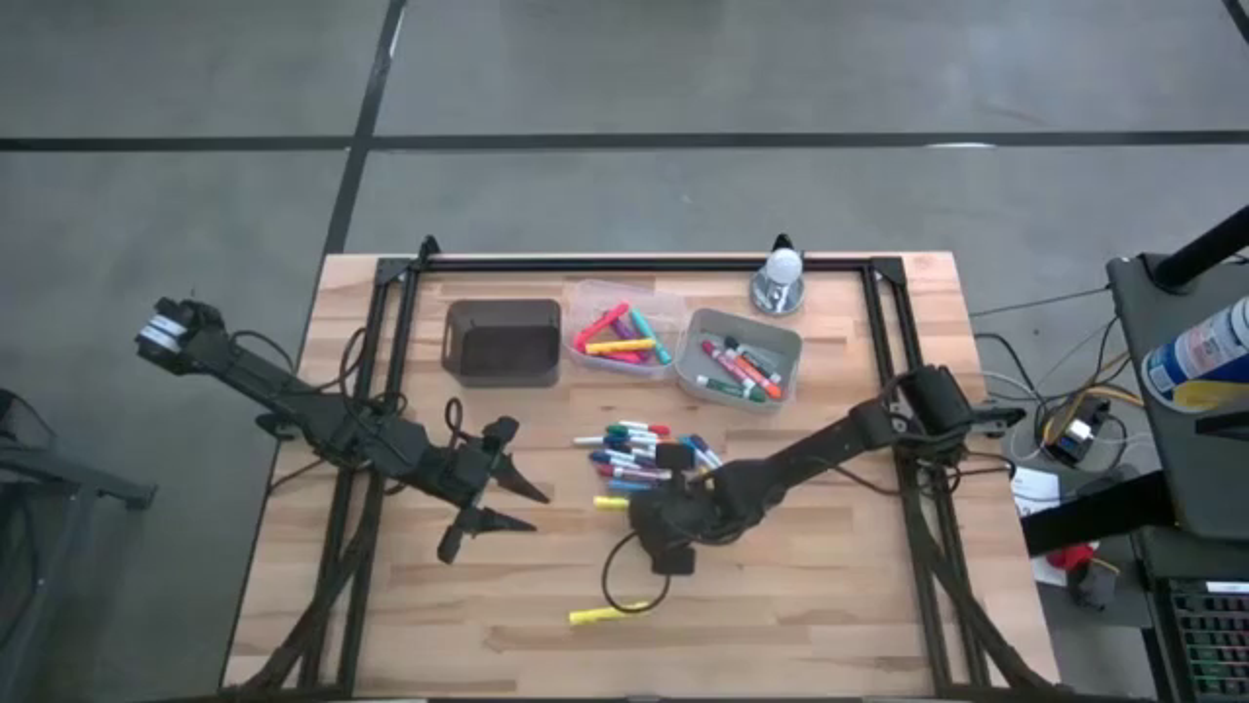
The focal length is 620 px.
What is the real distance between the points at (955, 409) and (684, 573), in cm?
43.5
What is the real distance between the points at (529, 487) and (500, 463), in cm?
4.7
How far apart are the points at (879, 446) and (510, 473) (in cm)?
42.9
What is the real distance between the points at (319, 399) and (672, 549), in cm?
50.9
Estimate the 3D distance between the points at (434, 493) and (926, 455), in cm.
67.6
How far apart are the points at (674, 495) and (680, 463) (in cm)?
6.3
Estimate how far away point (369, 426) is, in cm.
67.3
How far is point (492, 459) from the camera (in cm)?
78.5
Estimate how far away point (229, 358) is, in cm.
71.1
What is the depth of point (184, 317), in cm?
74.6
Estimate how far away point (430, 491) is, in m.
0.745
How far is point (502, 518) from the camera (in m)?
0.748
